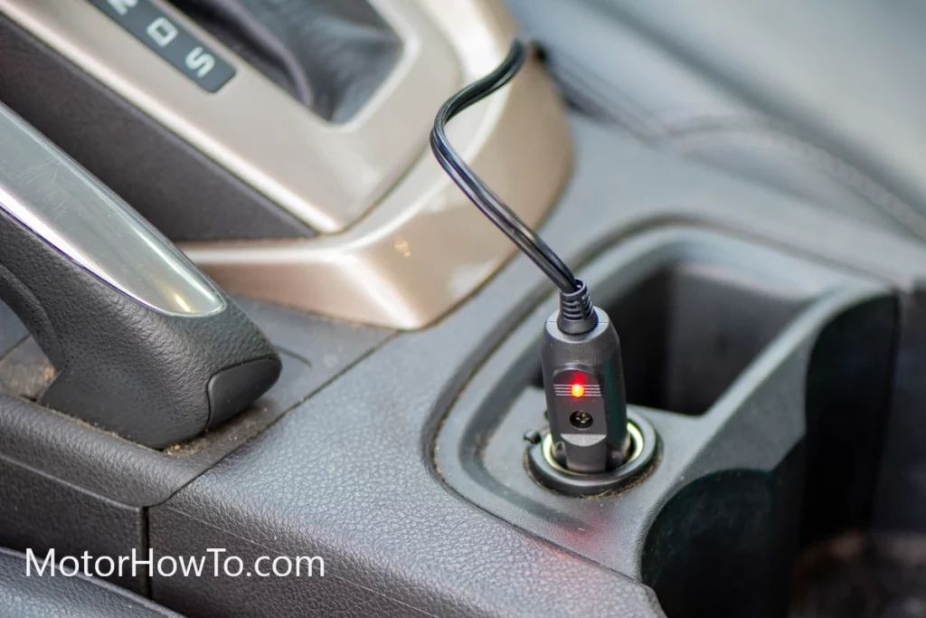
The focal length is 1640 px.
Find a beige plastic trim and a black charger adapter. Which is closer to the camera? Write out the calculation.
Beige plastic trim: at (421, 217), depth: about 62.7 cm
Black charger adapter: at (564, 333), depth: about 52.5 cm
Depths: 52.5 < 62.7
Closer: black charger adapter
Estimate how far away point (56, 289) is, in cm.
54.6
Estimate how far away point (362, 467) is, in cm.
56.2
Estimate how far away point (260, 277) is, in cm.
63.7
